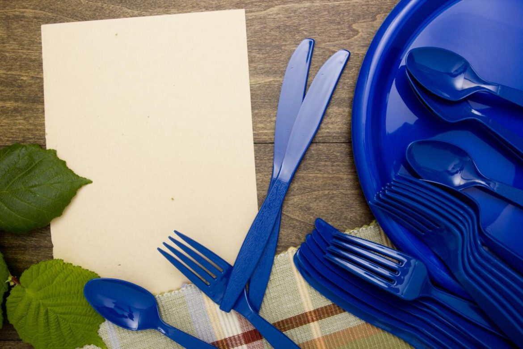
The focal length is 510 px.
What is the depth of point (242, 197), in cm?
34.9
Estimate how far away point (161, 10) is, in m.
0.36
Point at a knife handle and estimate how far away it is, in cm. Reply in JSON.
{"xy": [254, 244], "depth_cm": 33.7}
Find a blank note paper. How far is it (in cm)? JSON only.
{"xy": [150, 139], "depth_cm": 35.5}
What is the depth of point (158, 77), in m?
0.36
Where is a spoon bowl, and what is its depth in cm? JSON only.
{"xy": [445, 73], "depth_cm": 32.0}
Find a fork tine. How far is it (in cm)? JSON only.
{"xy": [373, 248], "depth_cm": 31.2}
